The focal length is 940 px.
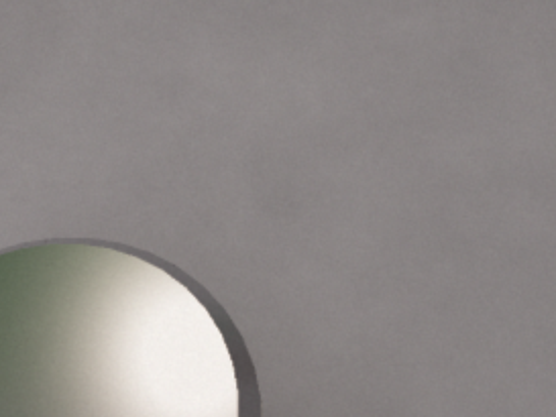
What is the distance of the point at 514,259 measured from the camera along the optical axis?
30.5cm

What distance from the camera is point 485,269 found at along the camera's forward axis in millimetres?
302

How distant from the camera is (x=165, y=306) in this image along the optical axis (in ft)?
0.554

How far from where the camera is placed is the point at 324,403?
276 mm

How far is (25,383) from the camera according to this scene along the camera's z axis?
0.160 m
